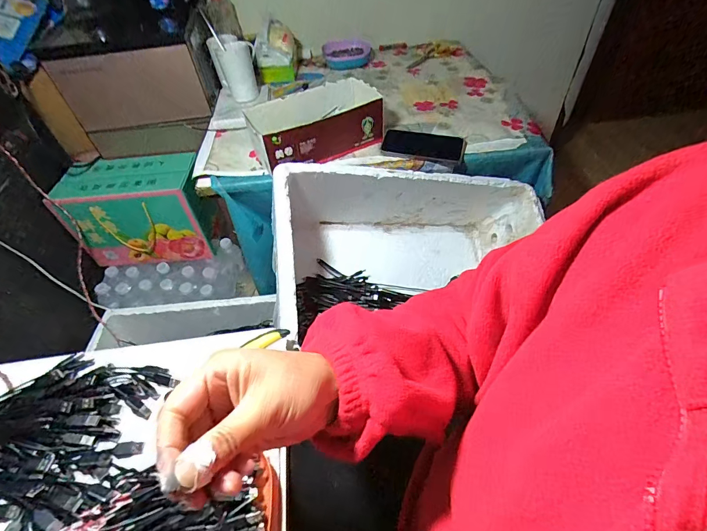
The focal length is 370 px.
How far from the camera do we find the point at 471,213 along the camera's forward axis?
83.9cm

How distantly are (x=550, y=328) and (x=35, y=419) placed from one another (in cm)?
55.8

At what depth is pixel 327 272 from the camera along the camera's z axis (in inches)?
31.06

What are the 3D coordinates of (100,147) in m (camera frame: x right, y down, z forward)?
(-0.629, -0.295, 0.911)

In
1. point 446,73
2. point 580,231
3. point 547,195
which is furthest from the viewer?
point 446,73

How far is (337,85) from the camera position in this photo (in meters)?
0.745

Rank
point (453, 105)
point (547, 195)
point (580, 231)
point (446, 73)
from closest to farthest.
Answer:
point (580, 231)
point (547, 195)
point (453, 105)
point (446, 73)

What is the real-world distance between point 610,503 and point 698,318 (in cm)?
9.2

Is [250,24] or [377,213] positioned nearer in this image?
[377,213]

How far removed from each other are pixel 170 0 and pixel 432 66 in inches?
25.89

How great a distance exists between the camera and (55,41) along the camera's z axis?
2.853ft

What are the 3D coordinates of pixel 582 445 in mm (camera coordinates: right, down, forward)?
(119, 94, 196)

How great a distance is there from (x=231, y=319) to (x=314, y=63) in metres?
0.746

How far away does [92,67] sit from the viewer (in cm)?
77.4

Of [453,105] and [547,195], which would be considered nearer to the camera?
[547,195]

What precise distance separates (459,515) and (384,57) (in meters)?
1.076

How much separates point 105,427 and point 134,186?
1.907 feet

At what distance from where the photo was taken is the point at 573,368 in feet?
0.702

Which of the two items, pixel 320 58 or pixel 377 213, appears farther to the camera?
pixel 320 58

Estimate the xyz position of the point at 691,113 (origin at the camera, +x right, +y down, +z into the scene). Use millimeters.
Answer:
(873, -394, 967)

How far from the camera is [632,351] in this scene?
191mm

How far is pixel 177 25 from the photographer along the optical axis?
84.2cm

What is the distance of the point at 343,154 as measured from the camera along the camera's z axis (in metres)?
0.751
